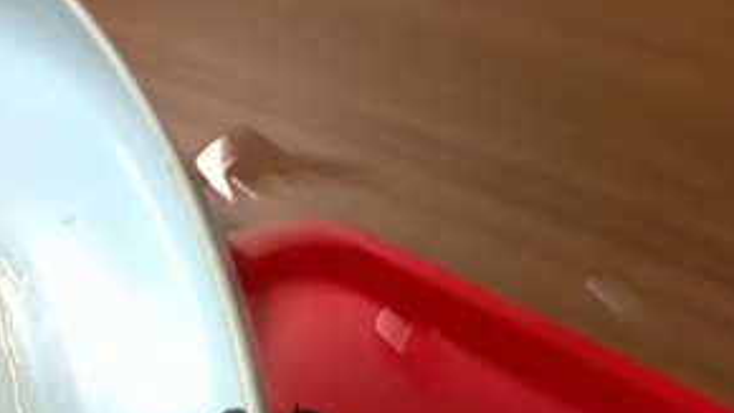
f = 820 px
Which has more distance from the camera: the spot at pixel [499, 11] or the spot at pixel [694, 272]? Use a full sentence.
As for the spot at pixel [694, 272] and the spot at pixel [499, 11], the farther away is the spot at pixel [499, 11].
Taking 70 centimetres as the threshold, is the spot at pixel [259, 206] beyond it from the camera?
no
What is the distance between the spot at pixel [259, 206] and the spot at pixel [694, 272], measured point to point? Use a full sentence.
In the real scene, the spot at pixel [259, 206] and the spot at pixel [694, 272] are separated by 13.4 centimetres, point to point.
